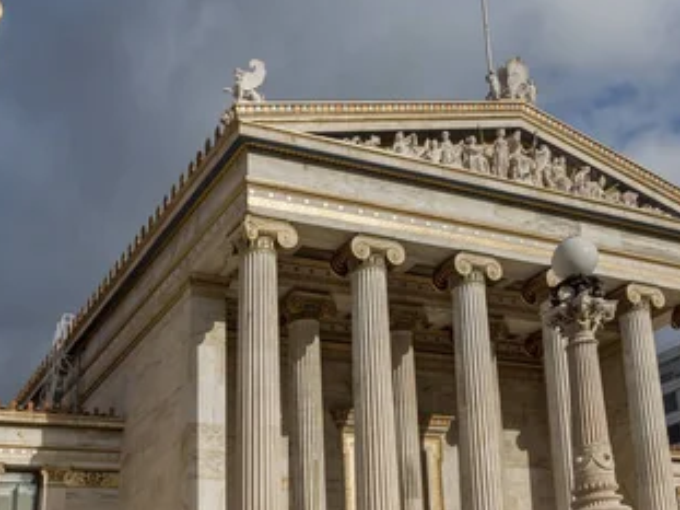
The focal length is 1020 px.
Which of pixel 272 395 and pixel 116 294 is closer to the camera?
pixel 272 395

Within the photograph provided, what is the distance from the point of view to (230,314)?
33569 millimetres

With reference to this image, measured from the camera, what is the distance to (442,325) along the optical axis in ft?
120

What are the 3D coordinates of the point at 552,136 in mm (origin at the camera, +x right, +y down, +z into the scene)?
(6893, -3859, 34336)

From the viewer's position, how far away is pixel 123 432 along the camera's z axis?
33.2 metres

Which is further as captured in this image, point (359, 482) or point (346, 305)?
point (346, 305)

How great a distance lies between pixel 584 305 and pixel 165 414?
18.0 metres

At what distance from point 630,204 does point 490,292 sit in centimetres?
544

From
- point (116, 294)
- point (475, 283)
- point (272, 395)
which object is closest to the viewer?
point (272, 395)

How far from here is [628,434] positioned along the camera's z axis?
3721cm

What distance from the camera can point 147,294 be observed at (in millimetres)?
33458

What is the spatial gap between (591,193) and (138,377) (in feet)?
52.4

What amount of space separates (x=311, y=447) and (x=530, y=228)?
9567 millimetres

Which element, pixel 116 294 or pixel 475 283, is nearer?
pixel 475 283

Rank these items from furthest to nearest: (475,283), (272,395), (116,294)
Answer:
(116,294) → (475,283) → (272,395)

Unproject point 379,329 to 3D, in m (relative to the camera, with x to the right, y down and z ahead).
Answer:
(1.04, 2.01, 27.79)

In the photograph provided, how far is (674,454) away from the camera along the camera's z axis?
4562cm

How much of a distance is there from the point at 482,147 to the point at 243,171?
8716mm

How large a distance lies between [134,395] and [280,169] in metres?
10.0

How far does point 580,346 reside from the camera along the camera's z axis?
1459cm

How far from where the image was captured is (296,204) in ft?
91.5

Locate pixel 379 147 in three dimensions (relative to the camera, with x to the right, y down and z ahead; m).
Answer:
(1.11, -3.09, 29.82)

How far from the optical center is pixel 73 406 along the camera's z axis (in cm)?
4139
